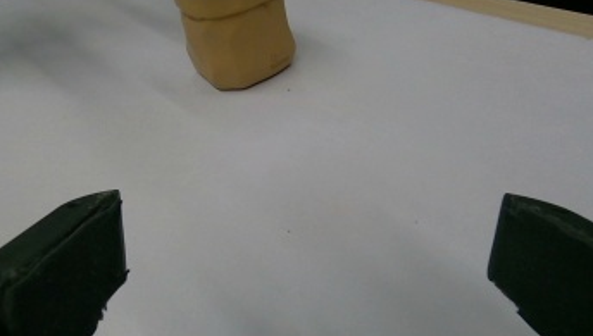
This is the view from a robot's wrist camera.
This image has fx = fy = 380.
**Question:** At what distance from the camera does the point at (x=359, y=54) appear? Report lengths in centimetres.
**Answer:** 31.4 centimetres, roughly.

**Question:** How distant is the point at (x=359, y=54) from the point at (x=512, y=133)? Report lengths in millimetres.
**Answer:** About 133 millimetres, straight-line.

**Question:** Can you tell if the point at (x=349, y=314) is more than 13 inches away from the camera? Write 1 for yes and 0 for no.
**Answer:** 0

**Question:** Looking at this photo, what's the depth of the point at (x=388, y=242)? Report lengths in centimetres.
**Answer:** Roughly 18.6 centimetres.

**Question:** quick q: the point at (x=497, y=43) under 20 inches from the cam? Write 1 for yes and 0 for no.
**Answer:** 1

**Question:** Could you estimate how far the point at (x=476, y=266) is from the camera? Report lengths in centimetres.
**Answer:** Approximately 17.4 centimetres.

